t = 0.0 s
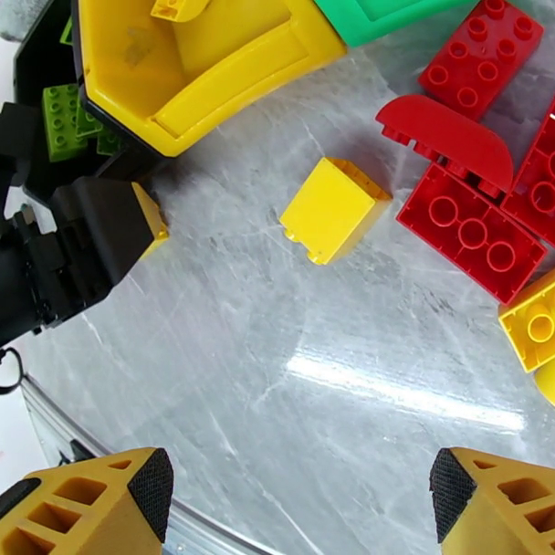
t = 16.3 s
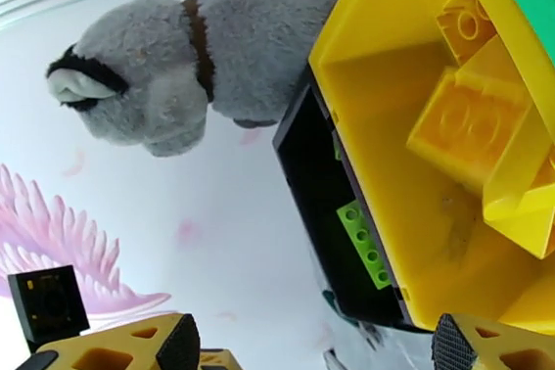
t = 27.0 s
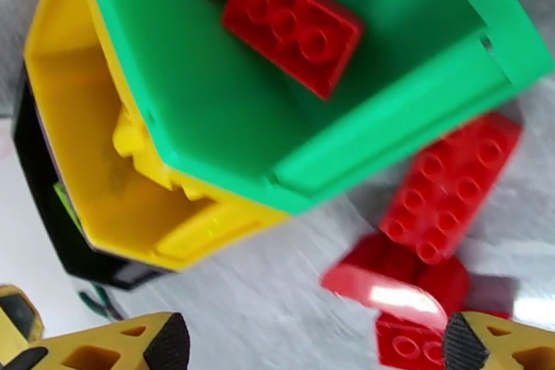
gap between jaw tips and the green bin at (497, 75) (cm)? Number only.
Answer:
8.7
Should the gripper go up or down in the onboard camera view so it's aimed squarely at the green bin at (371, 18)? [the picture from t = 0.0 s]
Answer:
up
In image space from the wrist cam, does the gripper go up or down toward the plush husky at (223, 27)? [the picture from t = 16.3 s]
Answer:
up
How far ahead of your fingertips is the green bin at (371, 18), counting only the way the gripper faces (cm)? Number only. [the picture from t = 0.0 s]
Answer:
11.1
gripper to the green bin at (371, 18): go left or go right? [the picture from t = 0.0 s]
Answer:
right
